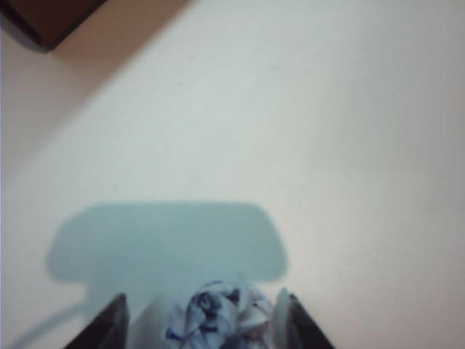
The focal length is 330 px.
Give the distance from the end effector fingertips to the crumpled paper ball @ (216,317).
~0.6 cm

